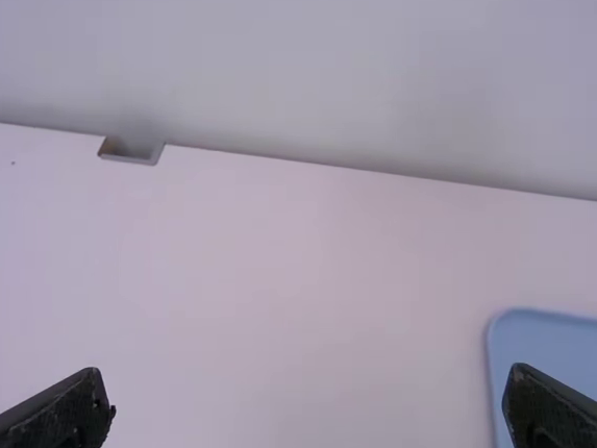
In camera coordinates, the spot at pixel x=86, y=320 has a depth of 33 cm.
The camera's distance to the spot at pixel x=168, y=88 comes out to 42 cm.
Relative to the camera, the spot at pixel x=215, y=293 sits at a depth of 35 cm.
From where the picture was taken, the spot at pixel x=237, y=60 is about 38 cm away.
In this image, the depth of the spot at pixel x=362, y=185 is roughly 43 cm.
The spot at pixel x=0, y=149 has a depth from the camera of 43 cm.
The direct distance between the spot at pixel x=86, y=320 and the spot at pixel x=362, y=185 works out to 28 cm.
